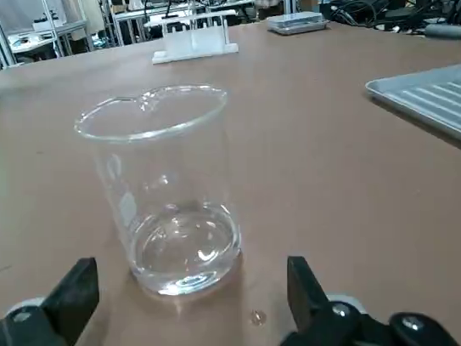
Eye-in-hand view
- measured fingertip distance to the tray at pixel 443,97: 356 mm
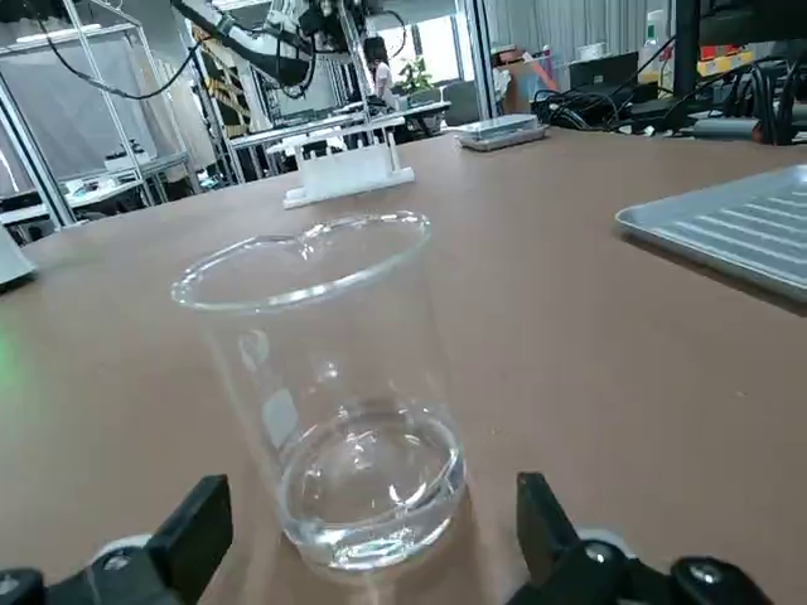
- measured fingertip distance to the tray at pixel 744,227: 324 mm
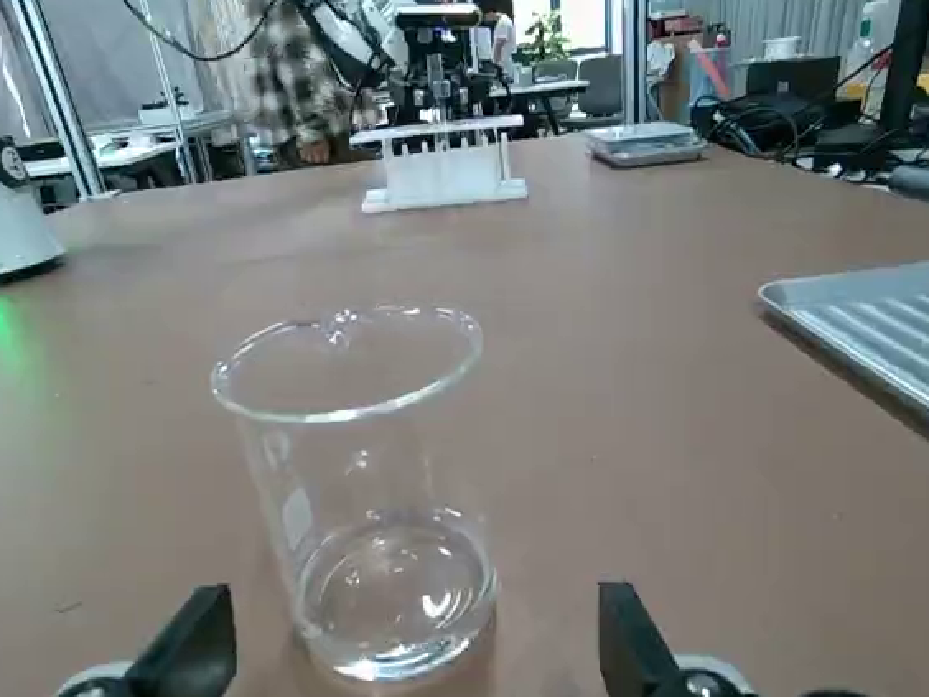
- measured fingertip distance to the tray at pixel 903,323: 360 mm
